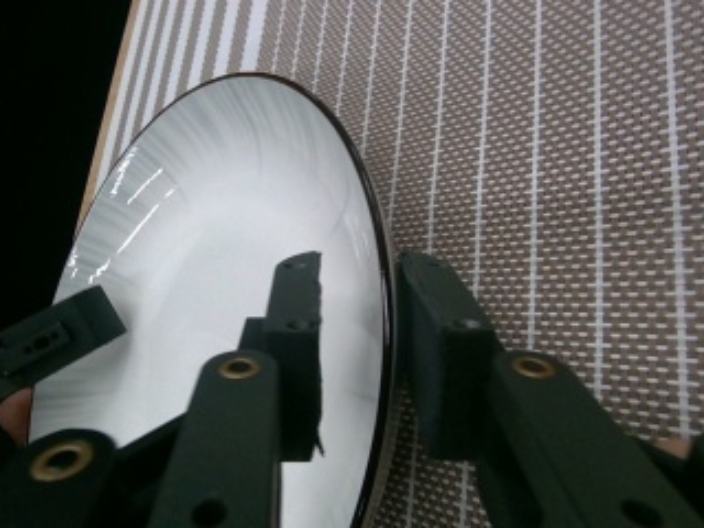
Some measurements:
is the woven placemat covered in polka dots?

No, the placemat has stripes, not polka dots.

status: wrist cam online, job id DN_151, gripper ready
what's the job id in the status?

The job id is DN_151.

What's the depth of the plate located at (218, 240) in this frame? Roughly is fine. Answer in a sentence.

The plate located at (218, 240) appears at a camera distance of 18 cm.

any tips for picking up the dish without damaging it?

Grip it gently by the rim and keep it level as you lift, since it could chip or slip.

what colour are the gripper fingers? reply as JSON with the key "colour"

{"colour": "black"}

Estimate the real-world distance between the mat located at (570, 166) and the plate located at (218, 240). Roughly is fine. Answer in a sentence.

Going straight from the mat located at (570, 166) to the plate located at (218, 240) covers 12 cm.

